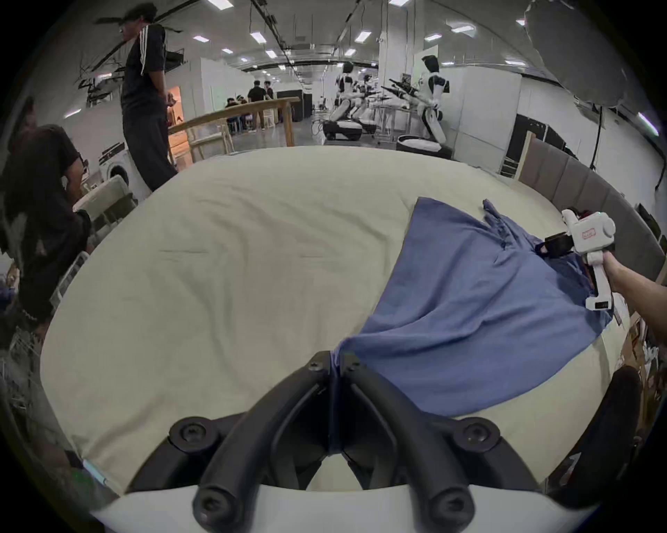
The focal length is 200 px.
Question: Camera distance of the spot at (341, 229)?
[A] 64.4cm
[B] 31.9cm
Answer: [B]

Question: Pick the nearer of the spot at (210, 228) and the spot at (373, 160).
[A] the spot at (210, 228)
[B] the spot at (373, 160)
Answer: [A]

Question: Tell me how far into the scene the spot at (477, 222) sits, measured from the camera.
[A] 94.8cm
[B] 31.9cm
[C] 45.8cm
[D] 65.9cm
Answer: [B]

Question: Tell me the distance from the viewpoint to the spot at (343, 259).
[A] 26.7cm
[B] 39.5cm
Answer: [A]

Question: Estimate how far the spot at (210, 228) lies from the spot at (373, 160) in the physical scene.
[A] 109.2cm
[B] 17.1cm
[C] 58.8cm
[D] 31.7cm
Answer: [C]

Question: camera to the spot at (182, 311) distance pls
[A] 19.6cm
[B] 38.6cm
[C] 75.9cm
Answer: [A]

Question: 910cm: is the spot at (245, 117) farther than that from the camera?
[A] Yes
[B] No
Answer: [B]

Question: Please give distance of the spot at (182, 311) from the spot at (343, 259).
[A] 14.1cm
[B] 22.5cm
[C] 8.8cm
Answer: [B]

